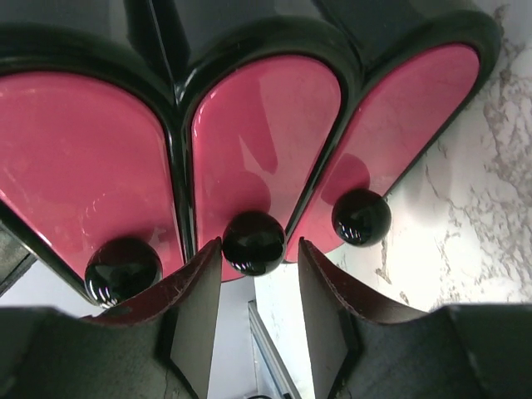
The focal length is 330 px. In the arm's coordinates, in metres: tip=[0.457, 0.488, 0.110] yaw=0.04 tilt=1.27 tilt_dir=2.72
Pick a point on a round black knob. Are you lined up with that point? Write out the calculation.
Round black knob: at (253, 245)
Where the gripper would land if lowered vertically: (260, 245)
Gap right in the picture ≈ 0.003 m
Gap up in the picture ≈ 0.003 m
Picture right, in the arm's axes = (cos(yaw), sin(yaw)) = (cos(0.04), sin(0.04)) = (0.999, 0.040)
Picture up, in the arm's axes = (-sin(yaw), cos(yaw)) = (-0.040, 0.999)
Move = gap right · picture right + gap up · picture up = 0.003 · (0.999, 0.040) + 0.003 · (-0.040, 0.999) = (0.003, 0.003) m
New position = tip + move = (0.457, 0.488) + (0.003, 0.003) = (0.460, 0.491) m
Distance to move = √(0.003² + 0.003²) = 0.004 m
Lined up (within 0.02 m)? 0.004 < 0.02, so yes
